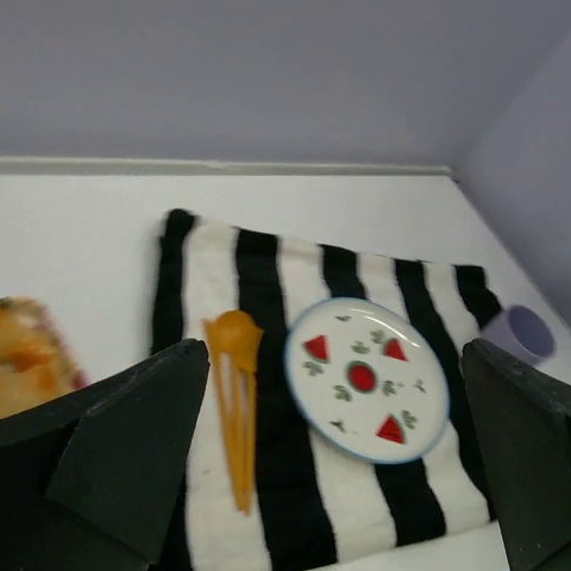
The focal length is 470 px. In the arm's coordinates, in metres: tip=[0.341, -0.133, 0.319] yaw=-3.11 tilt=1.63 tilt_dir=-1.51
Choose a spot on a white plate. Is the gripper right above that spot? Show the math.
White plate: pixel (365, 375)
Spot straight below the gripper: (173, 557)
Offset right in the picture ≈ 0.165 m
Offset up in the picture ≈ 0.203 m
Picture right, in the arm's axes = (cos(yaw), sin(yaw)) = (cos(-3.11), sin(-3.11)) = (-1.000, -0.032)
Picture up, in the arm's axes = (-sin(yaw), cos(yaw)) = (0.032, -1.000)
Move = offset right × picture right + offset up × picture up = 0.165 × (-1.000, -0.032) + 0.203 × (0.032, -1.000) = (-0.159, -0.208) m
Goal = tip + move = (0.341, -0.133) + (-0.159, -0.208) = (0.182, -0.341) m
Length of the move = √((-0.159)² + (-0.208)²) = 0.262 m
Lined up (within 0.02 m)? 0.262 ≥ 0.02, so no
